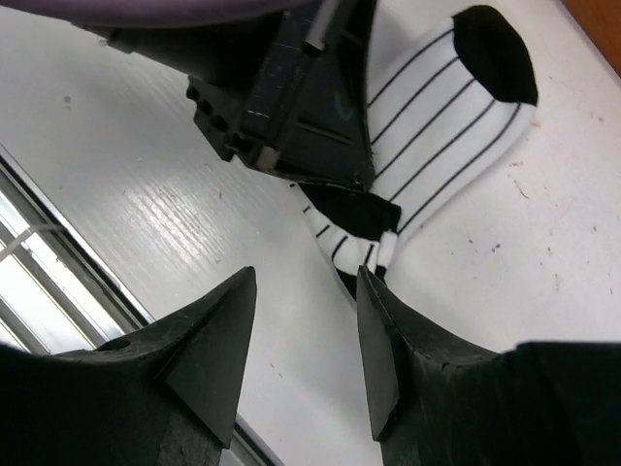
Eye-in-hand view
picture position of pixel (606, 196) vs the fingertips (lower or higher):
Higher
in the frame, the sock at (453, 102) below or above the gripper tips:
Above
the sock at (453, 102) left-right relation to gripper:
Right
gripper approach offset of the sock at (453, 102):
123 mm
